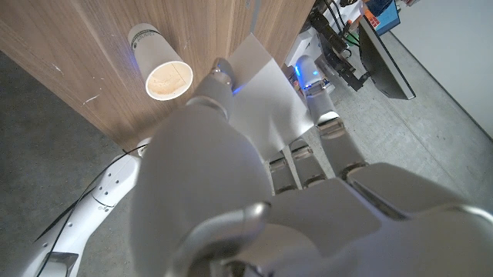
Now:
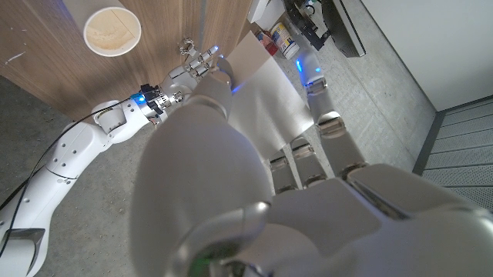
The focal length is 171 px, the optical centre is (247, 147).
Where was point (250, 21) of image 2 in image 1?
[287, 64]
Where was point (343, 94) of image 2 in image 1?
[385, 135]
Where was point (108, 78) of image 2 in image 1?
[157, 114]
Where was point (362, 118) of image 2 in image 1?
[410, 162]
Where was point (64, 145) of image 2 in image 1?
[110, 175]
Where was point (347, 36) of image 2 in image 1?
[390, 77]
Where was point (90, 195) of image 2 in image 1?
[124, 218]
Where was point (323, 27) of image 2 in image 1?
[361, 68]
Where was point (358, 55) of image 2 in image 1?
[405, 98]
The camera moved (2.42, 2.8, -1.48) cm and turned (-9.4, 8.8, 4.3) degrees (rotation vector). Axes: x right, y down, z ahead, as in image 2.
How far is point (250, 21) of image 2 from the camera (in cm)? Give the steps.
Match in image 1: (287, 64)
Lens distortion: small, but non-square pixels can throw off triangulation
Depth by eye ≈ 78.6 cm
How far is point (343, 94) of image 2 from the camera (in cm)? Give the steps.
Match in image 1: (385, 135)
Lens distortion: small
With the camera's turn undone = (385, 135) rotated by (9.4, -8.8, -4.3) degrees = (347, 100)
Parallax in y = 100 − 94 = 6 px, too small to triangulate
Depth by eye ≈ 139.7 cm
